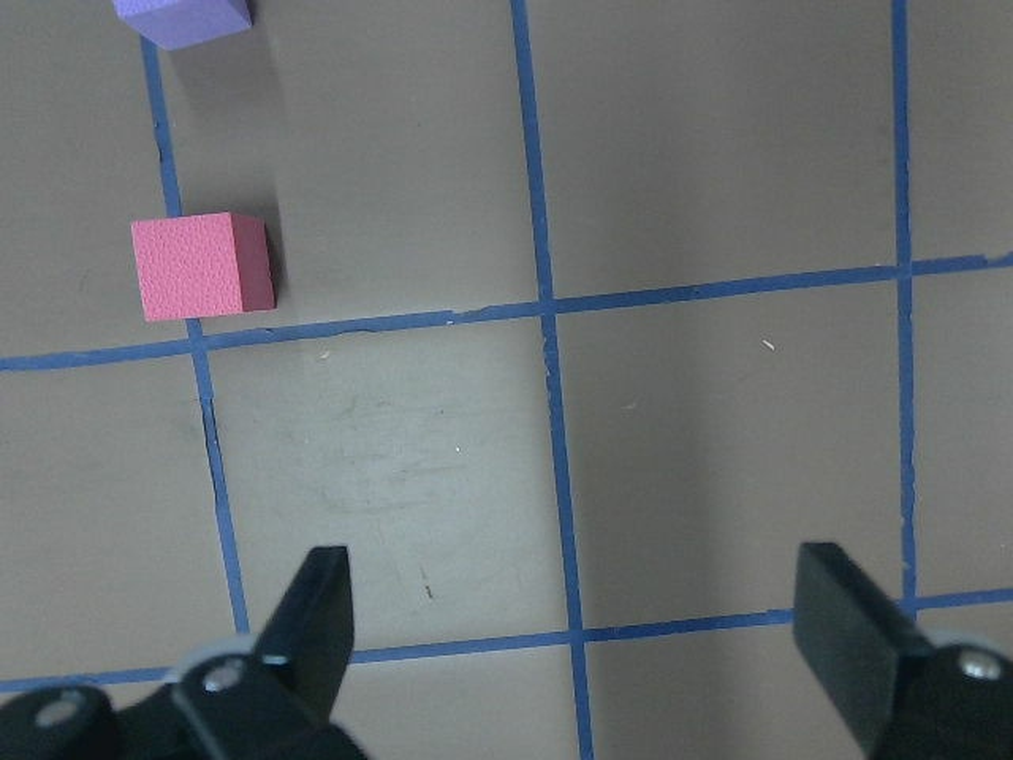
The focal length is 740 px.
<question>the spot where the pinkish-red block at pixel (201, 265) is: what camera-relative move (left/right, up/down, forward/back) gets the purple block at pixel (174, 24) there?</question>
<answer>right by 19 mm, down by 145 mm, back by 5 mm</answer>
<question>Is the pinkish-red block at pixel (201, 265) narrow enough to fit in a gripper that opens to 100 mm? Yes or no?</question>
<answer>yes</answer>
